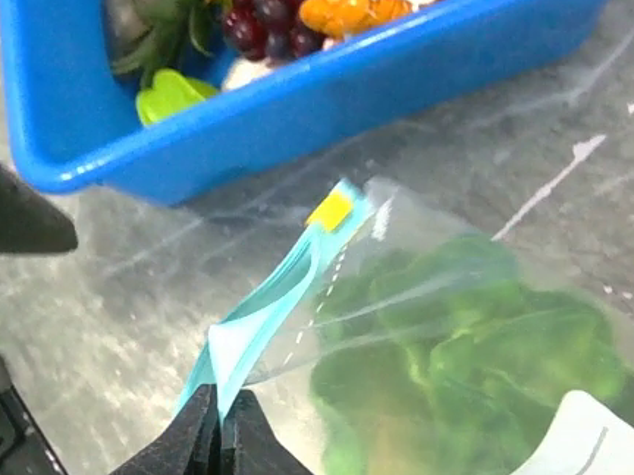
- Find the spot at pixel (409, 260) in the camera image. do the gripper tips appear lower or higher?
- lower
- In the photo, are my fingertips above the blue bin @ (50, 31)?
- no
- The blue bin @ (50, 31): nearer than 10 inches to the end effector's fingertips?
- no
